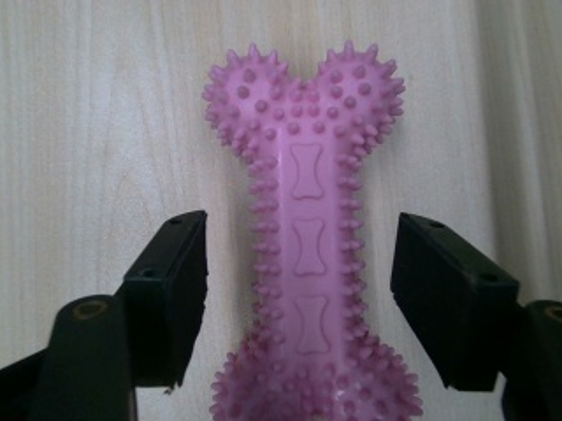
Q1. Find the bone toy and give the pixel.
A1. [304, 218]

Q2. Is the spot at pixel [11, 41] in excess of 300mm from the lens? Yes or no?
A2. no

